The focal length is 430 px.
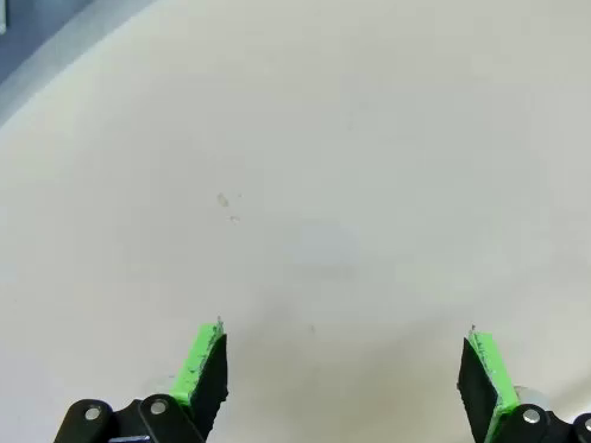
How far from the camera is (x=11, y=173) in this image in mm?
303

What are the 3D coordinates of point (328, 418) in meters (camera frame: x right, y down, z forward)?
(0.018, 0.113, 0.230)

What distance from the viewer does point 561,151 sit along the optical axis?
0.220 m

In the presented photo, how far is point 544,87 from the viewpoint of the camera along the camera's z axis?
0.744 feet

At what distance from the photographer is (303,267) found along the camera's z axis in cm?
24.4

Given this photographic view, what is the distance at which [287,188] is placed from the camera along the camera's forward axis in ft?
0.826

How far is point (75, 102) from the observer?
0.296 metres

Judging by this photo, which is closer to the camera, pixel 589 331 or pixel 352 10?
pixel 589 331

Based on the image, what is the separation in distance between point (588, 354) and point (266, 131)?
0.236 meters

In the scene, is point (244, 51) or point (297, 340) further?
point (244, 51)

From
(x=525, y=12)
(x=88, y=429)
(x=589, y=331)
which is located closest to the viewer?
(x=88, y=429)

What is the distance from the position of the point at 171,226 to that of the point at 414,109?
0.164 metres

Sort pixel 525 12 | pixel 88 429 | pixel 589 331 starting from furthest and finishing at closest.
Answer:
pixel 525 12 → pixel 589 331 → pixel 88 429

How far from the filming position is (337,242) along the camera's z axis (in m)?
0.242

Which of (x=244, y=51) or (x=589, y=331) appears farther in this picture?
(x=244, y=51)

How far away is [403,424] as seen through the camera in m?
0.221

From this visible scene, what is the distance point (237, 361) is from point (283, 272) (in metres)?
0.060

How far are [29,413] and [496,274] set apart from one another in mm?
352

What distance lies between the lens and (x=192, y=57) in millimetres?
278

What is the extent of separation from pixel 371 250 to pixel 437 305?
0.158 feet

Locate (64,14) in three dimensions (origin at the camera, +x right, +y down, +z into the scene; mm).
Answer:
(-860, -763, 1309)

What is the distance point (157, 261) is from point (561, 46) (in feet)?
0.974

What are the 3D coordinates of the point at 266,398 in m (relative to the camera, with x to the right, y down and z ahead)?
(-0.018, 0.104, 0.239)
